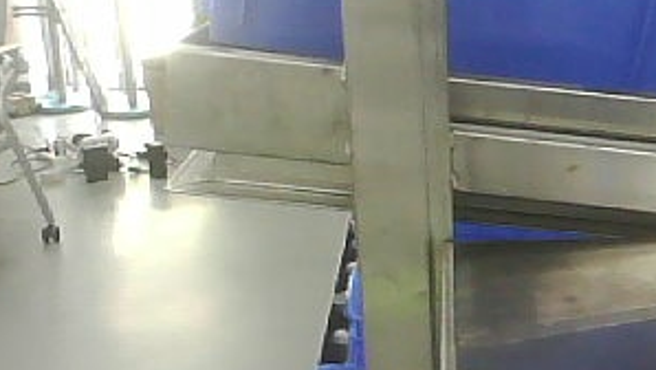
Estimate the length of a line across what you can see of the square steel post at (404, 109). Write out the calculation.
Physical span: about 6.2 cm
Edge pixels: (348, 113), (446, 107)
Span in pixels = sqrt((446 - 348)^2 + (113 - 107)^2) = 98 px
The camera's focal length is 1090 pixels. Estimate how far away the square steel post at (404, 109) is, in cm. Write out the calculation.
Depth = focal length * physical span / span in pixels = 1090 * 6.2 / 98 = 69.0 cm
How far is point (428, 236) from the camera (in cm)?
69.6
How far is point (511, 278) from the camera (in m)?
0.67
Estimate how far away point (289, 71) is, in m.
0.72
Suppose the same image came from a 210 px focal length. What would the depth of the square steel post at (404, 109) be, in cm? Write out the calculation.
Depth = focal length * physical span / span in pixels = 210 * 6.2 / 98 = 13.3 cm
